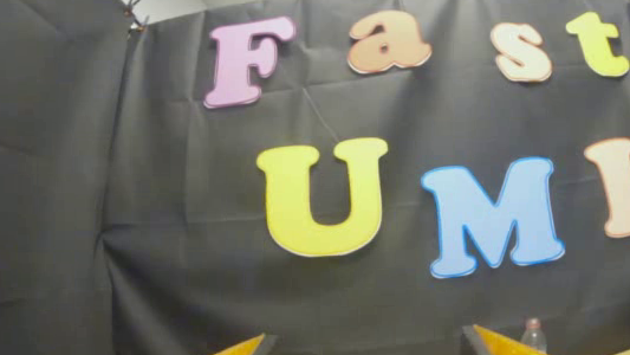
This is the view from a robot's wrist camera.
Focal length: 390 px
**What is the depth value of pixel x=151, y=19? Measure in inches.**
55 inches.

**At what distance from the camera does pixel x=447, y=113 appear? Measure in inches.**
40 inches.

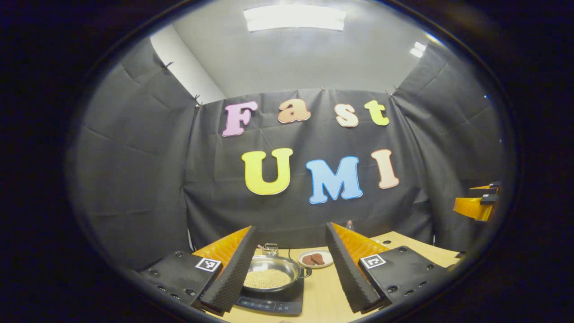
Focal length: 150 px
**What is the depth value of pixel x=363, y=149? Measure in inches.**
38 inches.

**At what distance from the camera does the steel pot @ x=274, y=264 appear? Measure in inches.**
20 inches.

